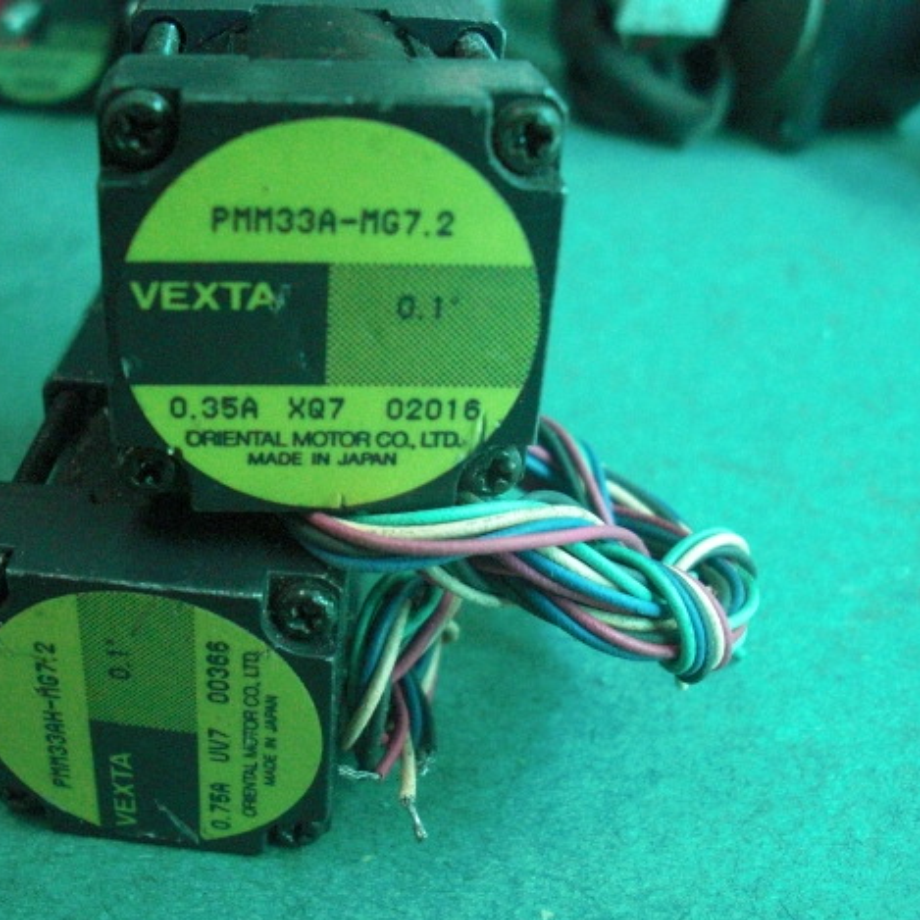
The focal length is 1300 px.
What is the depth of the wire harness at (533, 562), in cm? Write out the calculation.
Edges: (340, 769), (746, 541)
Physical span ≈ 4.0 cm
Span in the image = √((746 − 340)² + (769 − 541)²) = 466 px
Distance from the camera = focal length × physical span ÷ span in the image = 1300 × 4.0 ÷ 466 = 11.2 cm
